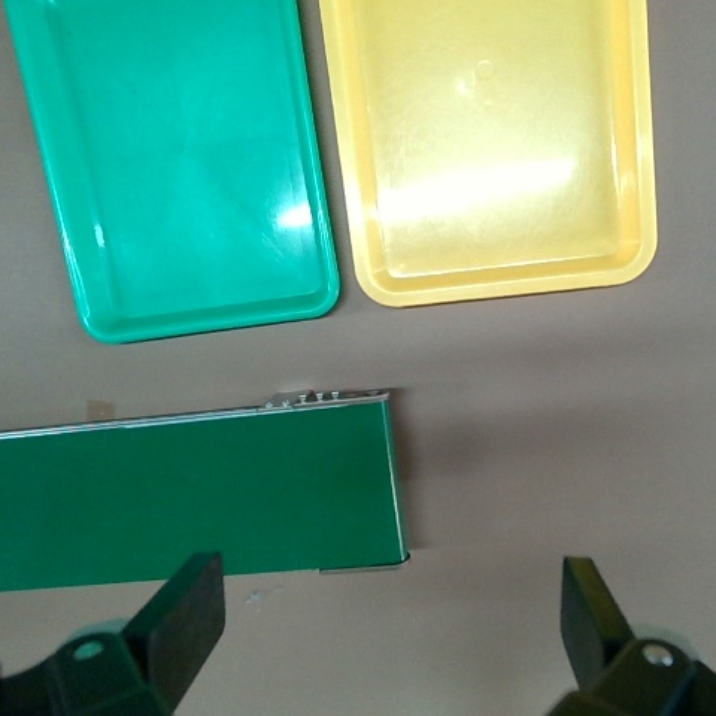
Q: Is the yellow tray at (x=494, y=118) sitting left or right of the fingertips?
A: right
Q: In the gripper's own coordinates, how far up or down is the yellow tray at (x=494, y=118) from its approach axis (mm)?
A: up by 232 millimetres
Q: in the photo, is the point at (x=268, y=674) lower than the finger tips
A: yes
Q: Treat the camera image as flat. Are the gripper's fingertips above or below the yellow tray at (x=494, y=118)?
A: below
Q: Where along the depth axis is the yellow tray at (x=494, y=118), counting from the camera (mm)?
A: 510 millimetres
